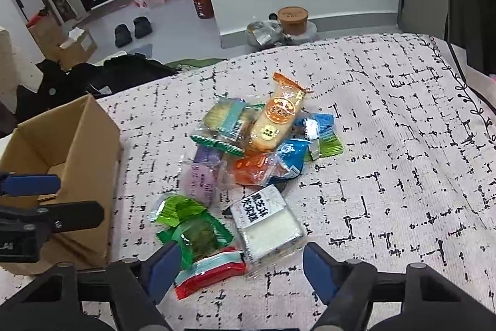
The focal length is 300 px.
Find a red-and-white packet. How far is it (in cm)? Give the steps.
Pixel: (210, 274)
Opposite edges: (203, 259), (213, 284)
Span in pixels = sqrt((213 - 203)^2 + (284 - 259)^2) = 27 px
Real span ≈ 2.5 cm
Distance = focal length * real span / span in pixels = 300 * 2.5 / 27 = 27.8 cm
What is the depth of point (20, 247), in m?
0.121
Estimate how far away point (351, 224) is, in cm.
26.6
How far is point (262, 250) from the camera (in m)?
0.257
